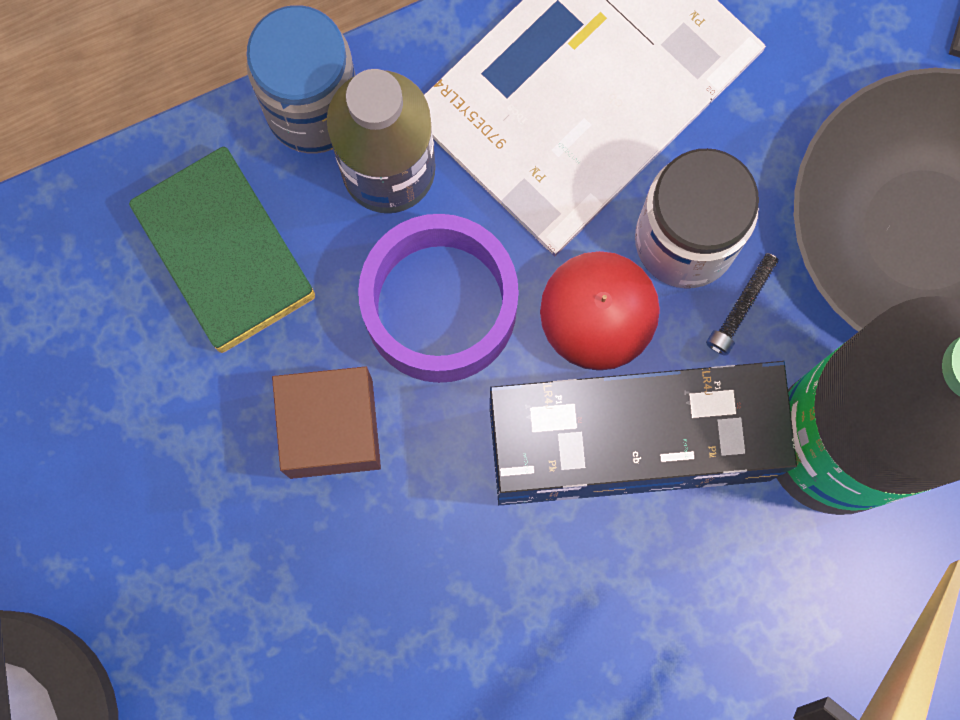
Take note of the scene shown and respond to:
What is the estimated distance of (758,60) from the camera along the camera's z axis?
3.549 feet

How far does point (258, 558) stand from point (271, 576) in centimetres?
1.3

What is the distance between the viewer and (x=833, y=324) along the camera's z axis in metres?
1.05

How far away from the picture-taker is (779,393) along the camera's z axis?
95.3 cm

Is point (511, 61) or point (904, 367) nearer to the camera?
point (904, 367)

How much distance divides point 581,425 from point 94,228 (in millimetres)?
336

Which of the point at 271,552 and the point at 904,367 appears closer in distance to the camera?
the point at 904,367

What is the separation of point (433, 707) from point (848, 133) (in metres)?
0.42

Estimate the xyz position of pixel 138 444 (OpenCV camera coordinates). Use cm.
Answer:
(-20.6, 5.1, 104.4)

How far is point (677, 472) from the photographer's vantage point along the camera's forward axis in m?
0.95

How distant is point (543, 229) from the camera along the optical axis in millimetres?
1055

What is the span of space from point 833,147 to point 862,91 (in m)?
0.04

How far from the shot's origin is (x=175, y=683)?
1.02 meters

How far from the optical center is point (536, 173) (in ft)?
3.48

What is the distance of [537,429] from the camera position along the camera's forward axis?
3.117 feet

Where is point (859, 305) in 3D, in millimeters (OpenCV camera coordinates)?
(227, -33, 1036)

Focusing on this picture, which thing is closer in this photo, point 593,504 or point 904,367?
point 904,367
